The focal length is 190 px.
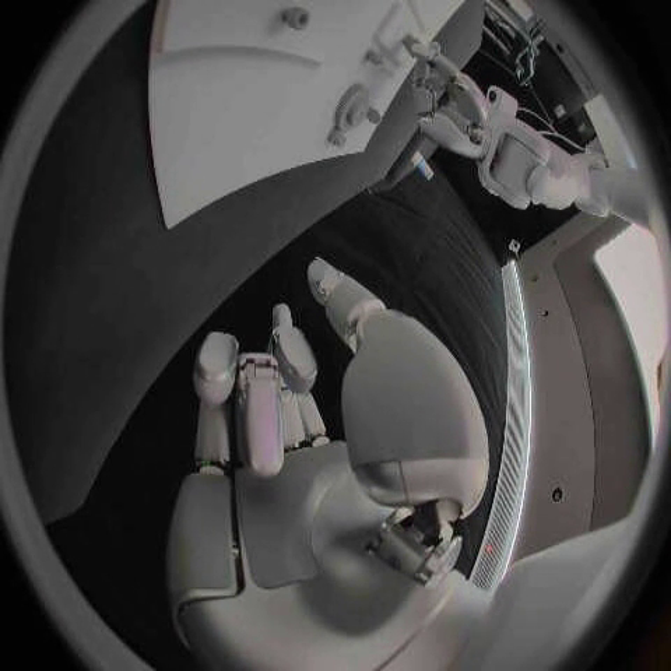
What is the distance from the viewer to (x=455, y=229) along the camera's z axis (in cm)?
148.2

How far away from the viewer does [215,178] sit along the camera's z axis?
125 millimetres

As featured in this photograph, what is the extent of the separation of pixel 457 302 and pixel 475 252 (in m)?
0.954

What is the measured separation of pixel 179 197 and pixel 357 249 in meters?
0.865

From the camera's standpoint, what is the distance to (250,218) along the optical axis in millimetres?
220

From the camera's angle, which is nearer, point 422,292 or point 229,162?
point 229,162

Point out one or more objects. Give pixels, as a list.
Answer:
- board (238, 126)

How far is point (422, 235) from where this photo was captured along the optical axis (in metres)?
1.184

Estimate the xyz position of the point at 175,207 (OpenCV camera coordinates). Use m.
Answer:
(-0.125, -0.082, 0.108)

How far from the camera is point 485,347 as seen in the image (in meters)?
1.095

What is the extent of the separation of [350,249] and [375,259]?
0.141m

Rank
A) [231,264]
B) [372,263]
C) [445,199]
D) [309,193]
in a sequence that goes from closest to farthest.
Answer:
[231,264] → [309,193] → [372,263] → [445,199]

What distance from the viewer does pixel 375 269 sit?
0.892m

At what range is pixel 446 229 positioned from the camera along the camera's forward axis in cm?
139.7

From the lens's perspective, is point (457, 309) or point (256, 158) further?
point (457, 309)

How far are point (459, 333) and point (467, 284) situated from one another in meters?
0.492

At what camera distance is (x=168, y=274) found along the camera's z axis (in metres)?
0.149

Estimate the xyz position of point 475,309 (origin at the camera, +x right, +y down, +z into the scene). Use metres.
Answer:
(1.119, -0.153, 1.183)
